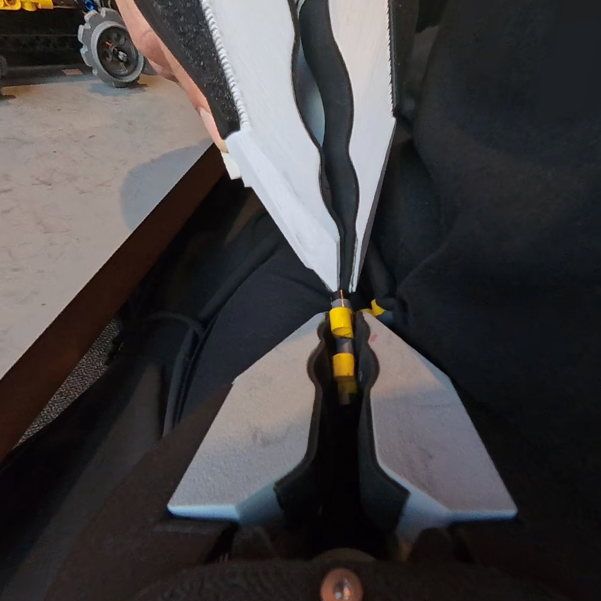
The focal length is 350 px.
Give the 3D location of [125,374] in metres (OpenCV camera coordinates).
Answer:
(-0.108, 0.049, 0.235)

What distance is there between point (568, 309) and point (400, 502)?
6.3cm

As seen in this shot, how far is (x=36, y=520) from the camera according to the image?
172 millimetres

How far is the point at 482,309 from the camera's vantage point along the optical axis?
0.099 meters

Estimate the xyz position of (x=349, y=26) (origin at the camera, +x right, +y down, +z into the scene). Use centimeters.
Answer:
(1.7, -8.2, 11.8)

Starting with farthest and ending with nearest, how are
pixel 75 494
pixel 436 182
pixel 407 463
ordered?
pixel 75 494
pixel 436 182
pixel 407 463

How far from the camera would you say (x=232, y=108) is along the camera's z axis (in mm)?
108

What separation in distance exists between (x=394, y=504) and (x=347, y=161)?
0.106 m

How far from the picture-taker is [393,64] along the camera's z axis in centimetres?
12.6

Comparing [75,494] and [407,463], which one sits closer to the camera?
[407,463]

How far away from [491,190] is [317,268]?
6.2 centimetres

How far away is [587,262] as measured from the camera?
3.08 inches

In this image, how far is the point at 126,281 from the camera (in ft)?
0.653

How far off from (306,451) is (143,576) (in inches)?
1.32

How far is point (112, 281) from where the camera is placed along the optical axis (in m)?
0.188

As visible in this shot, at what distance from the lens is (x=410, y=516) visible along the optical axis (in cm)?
6.0

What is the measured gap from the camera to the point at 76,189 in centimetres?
20.8

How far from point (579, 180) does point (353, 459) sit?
10.5 centimetres

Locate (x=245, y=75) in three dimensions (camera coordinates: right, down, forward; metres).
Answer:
(-0.013, -0.060, 0.108)

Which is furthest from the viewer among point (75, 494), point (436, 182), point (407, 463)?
point (75, 494)

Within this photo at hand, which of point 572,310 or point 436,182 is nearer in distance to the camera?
point 572,310

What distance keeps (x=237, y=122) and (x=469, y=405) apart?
99 millimetres
